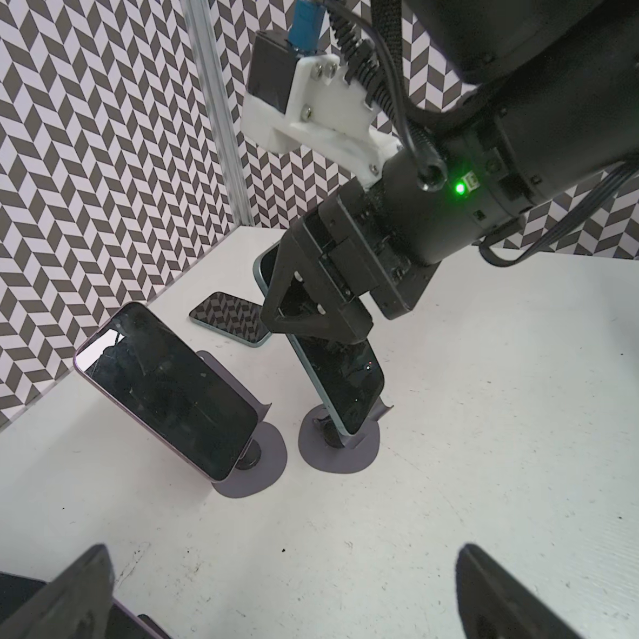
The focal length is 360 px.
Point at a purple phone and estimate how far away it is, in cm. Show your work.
Location: (134, 359)
Opposite edges: (99, 328), (245, 449)
Apparent size = √((245 - 99)² + (449 - 328)²) = 190 px
Actual size ≈ 15.2 cm
Distance from the camera = focal length × actual size / apparent size = 360 × 15.2 / 190 = 28.8 cm
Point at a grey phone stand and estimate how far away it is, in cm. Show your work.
Location: (332, 451)
Opposite edges: (298, 443), (379, 433)
Apparent size = √((379 - 298)² + (443 - 433)²) = 82 px
Actual size ≈ 8.3 cm
Distance from the camera = focal length × actual size / apparent size = 360 × 8.3 / 82 = 36.4 cm
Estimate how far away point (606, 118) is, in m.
0.120
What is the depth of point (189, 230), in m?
0.720
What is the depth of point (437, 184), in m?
0.159
